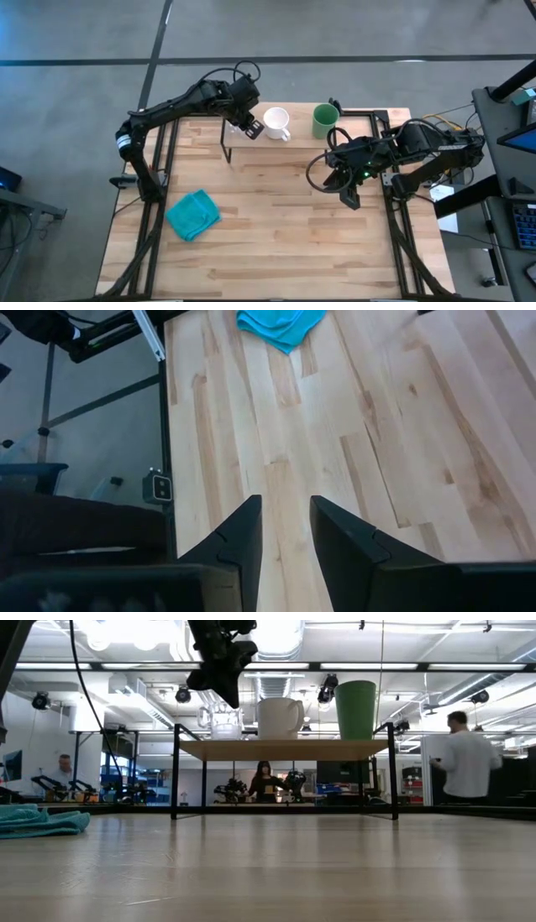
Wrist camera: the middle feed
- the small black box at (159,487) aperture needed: 49 millimeters.
